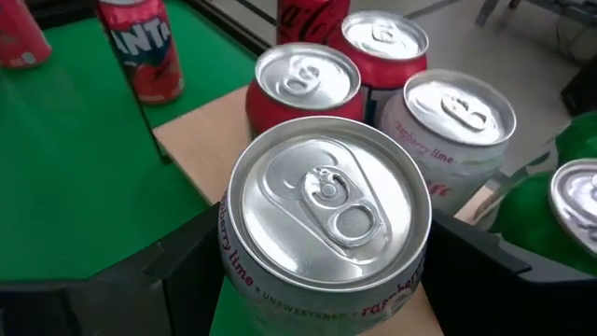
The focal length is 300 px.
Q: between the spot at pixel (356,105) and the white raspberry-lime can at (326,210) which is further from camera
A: The spot at pixel (356,105).
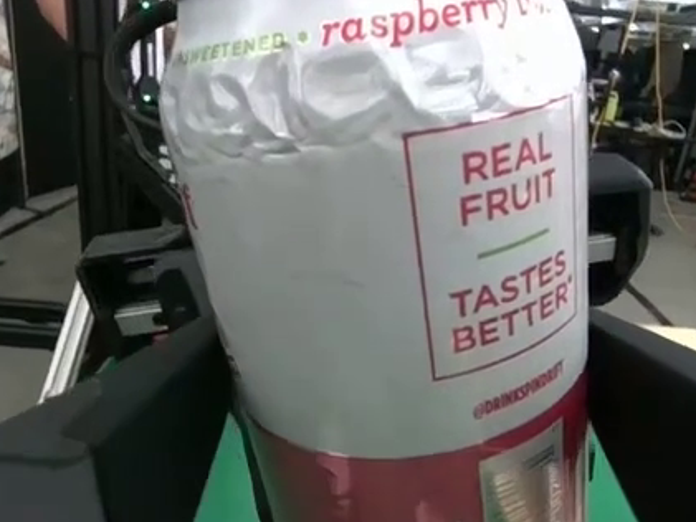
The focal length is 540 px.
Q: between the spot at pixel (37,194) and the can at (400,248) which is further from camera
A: The spot at pixel (37,194).
